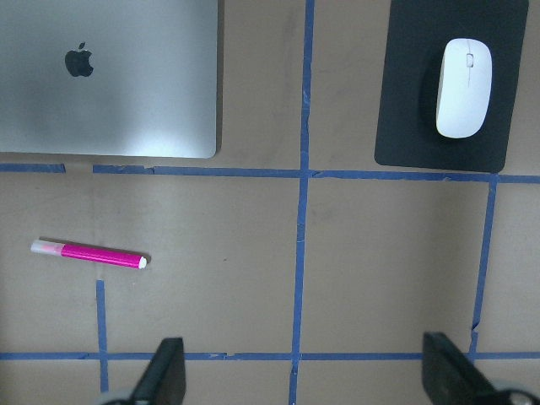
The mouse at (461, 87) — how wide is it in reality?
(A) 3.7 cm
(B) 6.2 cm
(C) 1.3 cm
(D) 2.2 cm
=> B
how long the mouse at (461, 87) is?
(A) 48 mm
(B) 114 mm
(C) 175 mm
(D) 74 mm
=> B
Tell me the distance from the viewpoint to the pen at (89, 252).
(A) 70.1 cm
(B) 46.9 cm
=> B
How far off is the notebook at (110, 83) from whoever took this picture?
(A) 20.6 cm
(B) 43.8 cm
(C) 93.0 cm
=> B
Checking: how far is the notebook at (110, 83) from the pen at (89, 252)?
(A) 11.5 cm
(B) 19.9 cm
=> B
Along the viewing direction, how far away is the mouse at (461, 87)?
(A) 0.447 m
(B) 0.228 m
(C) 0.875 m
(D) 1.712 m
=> A
